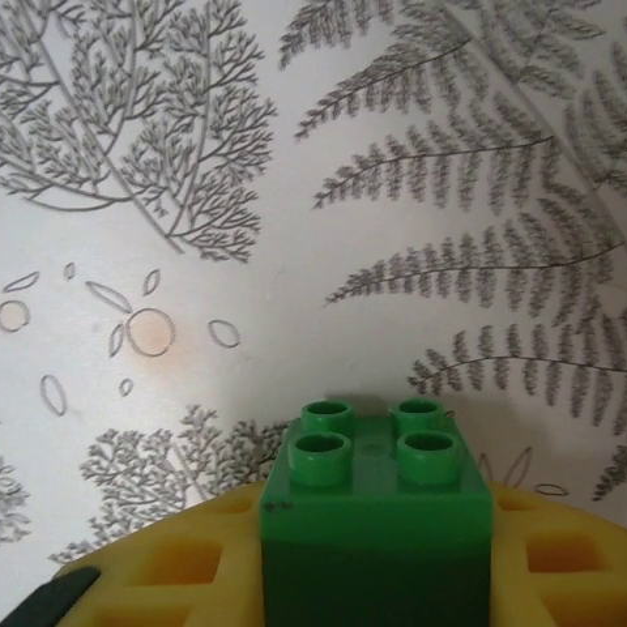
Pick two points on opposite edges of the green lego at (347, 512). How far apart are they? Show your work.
True size ≈ 3.1 cm
Endpoints: (261, 512), (493, 512)
Apparent size = 493 − 261 = 232 px
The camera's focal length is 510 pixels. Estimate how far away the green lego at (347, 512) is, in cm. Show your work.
Distance = focal length × true size / apparent size = 510 × 3.1 / 232 = 6.8 cm
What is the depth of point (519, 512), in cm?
7.6
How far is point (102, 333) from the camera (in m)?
0.096
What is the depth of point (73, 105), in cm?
9.0
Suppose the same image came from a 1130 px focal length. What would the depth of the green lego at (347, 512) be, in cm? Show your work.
Distance = focal length × true size / apparent size = 1130 × 3.1 / 232 = 15.1 cm
